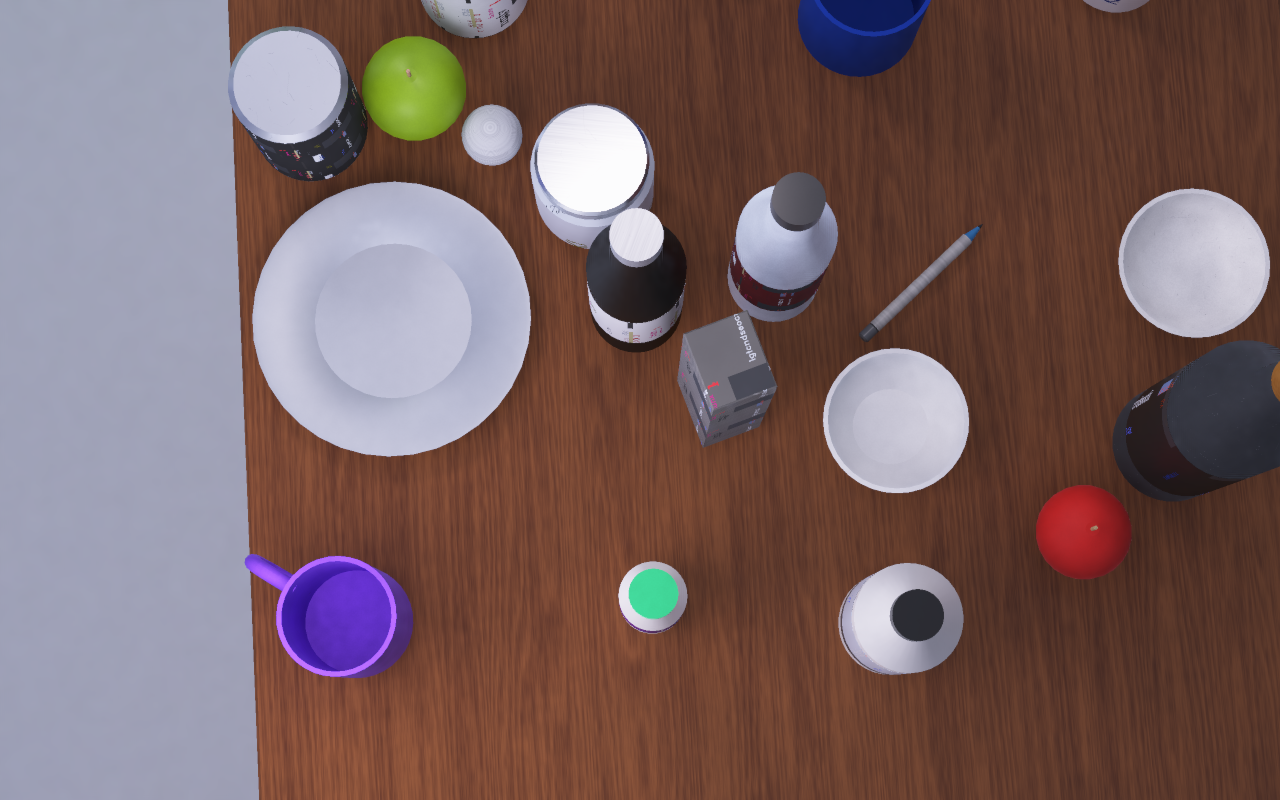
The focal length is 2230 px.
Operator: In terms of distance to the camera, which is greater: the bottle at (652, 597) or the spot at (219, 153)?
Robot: spot at (219, 153)
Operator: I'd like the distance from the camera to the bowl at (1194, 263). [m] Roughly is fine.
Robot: 1.5
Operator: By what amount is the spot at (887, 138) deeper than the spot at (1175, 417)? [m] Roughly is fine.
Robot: 0.2
